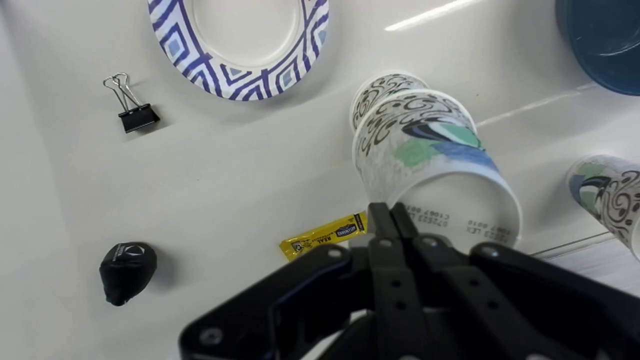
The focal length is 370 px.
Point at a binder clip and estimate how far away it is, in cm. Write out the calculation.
Location: (138, 116)
Edges: (118, 73), (143, 126)
Span in pixels = sqrt((143 - 118)^2 + (126 - 73)^2) = 59 px
Physical span ≈ 5.6 cm
Distance = focal length * physical span / span in pixels = 370 * 5.6 / 59 = 35.1 cm
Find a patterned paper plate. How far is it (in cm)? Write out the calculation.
Location: (241, 45)
Edges: (163, 50), (320, 50)
Span in pixels = 320 - 163 = 157 px
Physical span ≈ 13.6 cm
Distance = focal length * physical span / span in pixels = 370 * 13.6 / 157 = 32.1 cm
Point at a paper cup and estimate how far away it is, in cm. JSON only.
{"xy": [423, 163], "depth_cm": 17.3}
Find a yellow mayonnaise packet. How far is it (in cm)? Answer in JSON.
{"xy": [347, 226], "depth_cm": 43.5}
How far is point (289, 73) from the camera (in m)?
0.334
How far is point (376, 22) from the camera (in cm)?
35.1
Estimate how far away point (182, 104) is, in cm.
37.4
